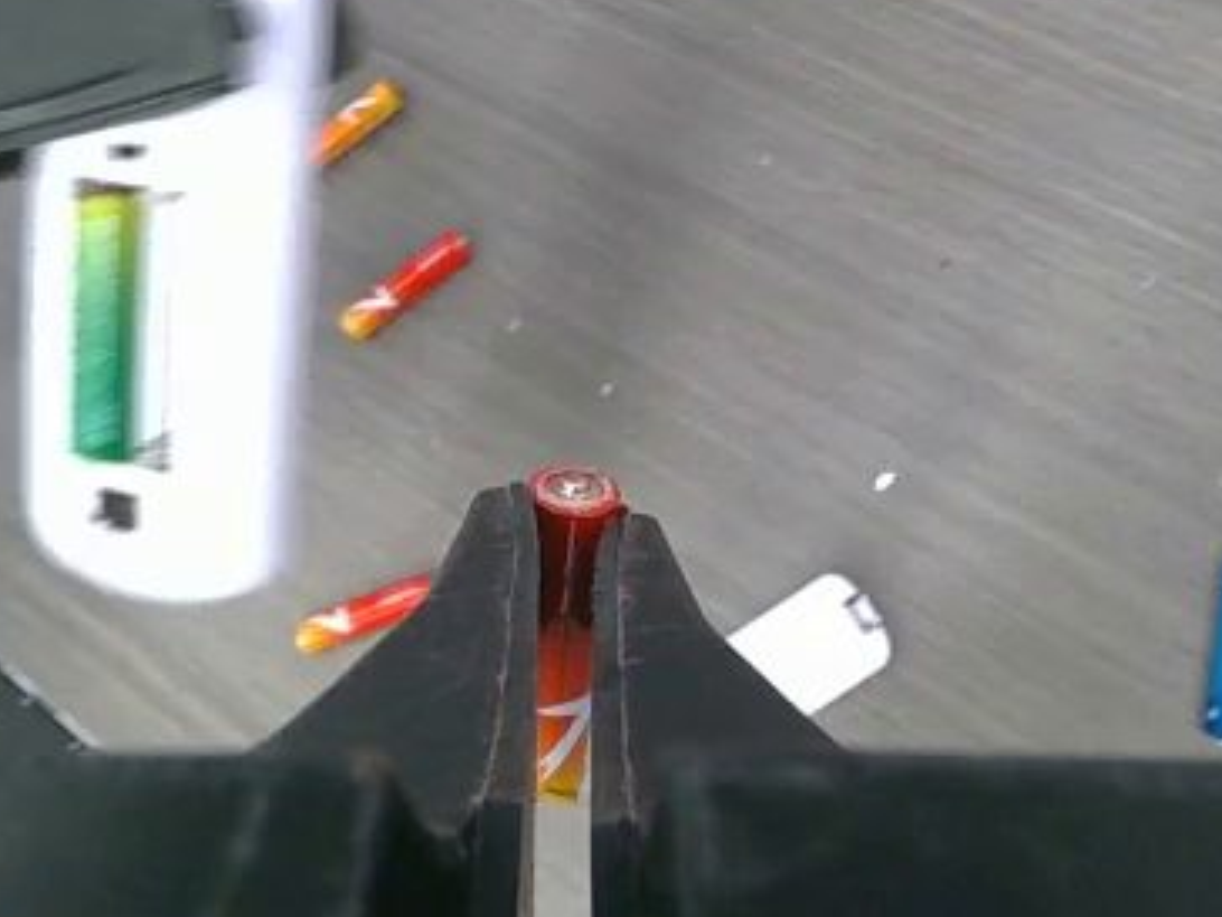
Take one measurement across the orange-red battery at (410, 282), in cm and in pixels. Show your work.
True size ≈ 4.4 cm
Endpoints: (348, 331), (467, 239)
Size in pixels = √((467 - 348)² + (331 - 239)²) = 150 px
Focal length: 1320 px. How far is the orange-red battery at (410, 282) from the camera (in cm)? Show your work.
Distance from the camera = focal length × true size / size in pixels = 1320 × 4.4 / 150 = 38.7 cm
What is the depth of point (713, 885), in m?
0.045
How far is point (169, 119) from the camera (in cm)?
19.1
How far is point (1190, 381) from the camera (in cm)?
32.6
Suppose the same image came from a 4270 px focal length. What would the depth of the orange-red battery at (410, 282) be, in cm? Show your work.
Distance from the camera = focal length × true size / size in pixels = 4270 × 4.4 / 150 = 125.3 cm
